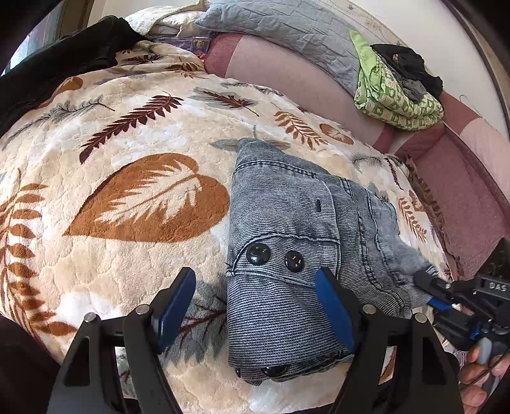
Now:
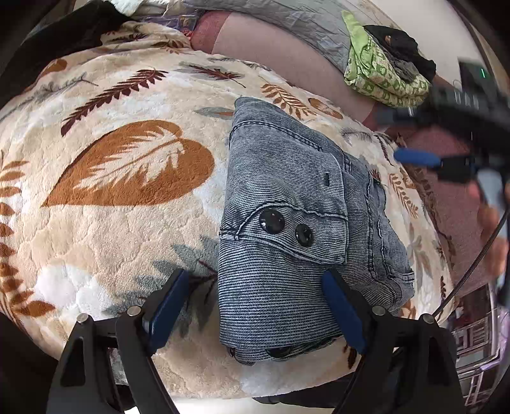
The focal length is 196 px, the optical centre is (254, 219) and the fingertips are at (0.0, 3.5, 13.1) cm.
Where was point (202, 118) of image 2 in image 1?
[217, 152]
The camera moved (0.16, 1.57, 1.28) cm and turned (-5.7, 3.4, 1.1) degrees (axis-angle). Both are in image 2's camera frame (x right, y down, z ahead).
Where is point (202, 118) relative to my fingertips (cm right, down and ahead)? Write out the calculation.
Same point in image 1: (217, 152)
Lens distortion: too large to triangulate
Depth by eye ≈ 21.1 cm
Right of the camera ≈ -6.3 cm
Down from the camera ≈ -12.3 cm
Offset = (right, down, depth) − fingertips = (-6.3, -12.3, 21.1) − (0.0, 3.5, 13.1) = (-6.3, -15.8, 8.0) cm
Between the fingers? no
